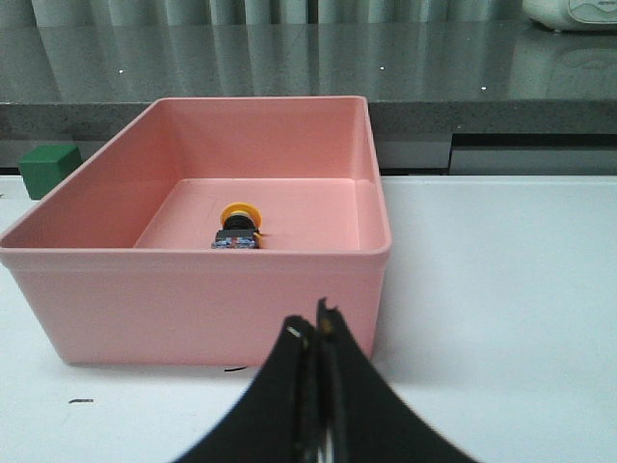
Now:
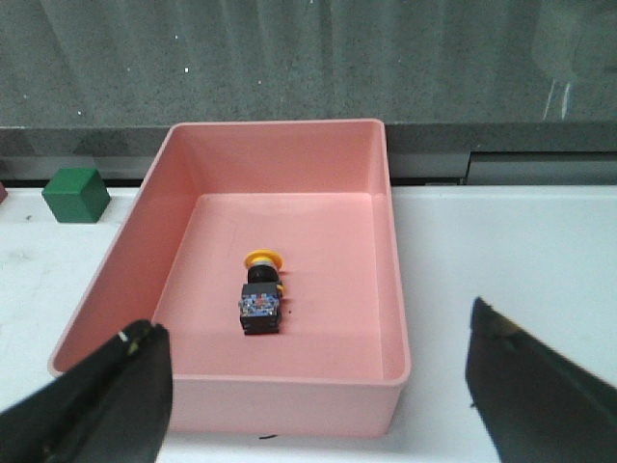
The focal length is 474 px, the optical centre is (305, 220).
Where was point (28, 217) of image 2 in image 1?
[0, 195]
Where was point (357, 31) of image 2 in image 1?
[341, 53]
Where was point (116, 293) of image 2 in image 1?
[79, 218]
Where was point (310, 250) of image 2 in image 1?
[291, 219]
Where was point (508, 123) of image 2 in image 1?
[487, 102]
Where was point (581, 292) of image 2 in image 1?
[572, 251]
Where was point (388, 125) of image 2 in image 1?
[370, 103]
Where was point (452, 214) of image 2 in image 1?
[436, 194]
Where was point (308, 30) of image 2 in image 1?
[296, 52]
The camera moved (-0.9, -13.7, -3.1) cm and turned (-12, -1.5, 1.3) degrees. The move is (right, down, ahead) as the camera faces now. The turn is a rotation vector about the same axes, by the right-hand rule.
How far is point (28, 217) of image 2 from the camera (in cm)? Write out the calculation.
Match in image 1: (0, 195)
Lens distortion: small
Corrected for the turn = (0, 195) rotated by (12, 1.5, -1.3) degrees = (6, 101)
Disparity in y = 101 - 217 = -116 px
Pixels from centre = 101 - 220 = -119 px
Depth = (focal length * move down - pixels from centre * move ahead) / disparity = (474 * (-13.7) - (-119) * (-3.1)) / (-116) = (-6493.8 - 368.9) / (-116) = -6862.7 / (-116) = 59.2 cm
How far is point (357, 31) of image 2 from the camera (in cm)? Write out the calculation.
Match in image 1: (341, 53)
Lens distortion: small
Corrected for the turn = (341, 53) rotated by (12, 1.5, -1.3) degrees = (353, -71)
Disparity in y = -71 - 31 = -102 px
Pixels from centre = -71 - 220 = -291 px
Depth = (focal length * move down - pixels from centre * move ahead) / disparity = (474 * (-13.7) - (-291) * (-3.1)) / (-102) = (-6493.8 - 902.1) / (-102) = -7395.9 / (-102) = 72.5 cm
